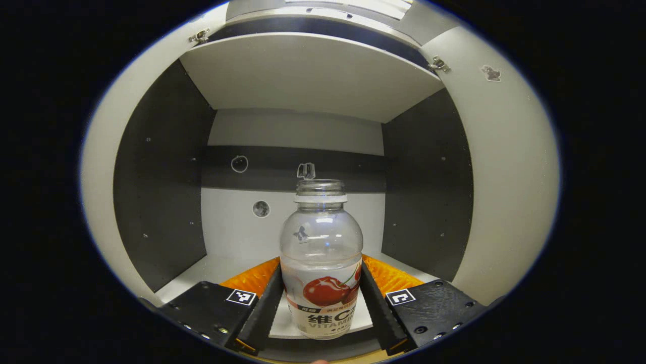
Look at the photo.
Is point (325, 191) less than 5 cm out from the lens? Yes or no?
No.
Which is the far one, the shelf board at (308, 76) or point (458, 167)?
The shelf board at (308, 76).
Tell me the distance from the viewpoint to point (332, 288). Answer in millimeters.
84 mm.
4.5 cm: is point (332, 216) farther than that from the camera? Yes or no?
Yes.
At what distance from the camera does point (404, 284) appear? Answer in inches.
3.1 in.
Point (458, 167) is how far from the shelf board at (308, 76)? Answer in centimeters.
31.5 cm.
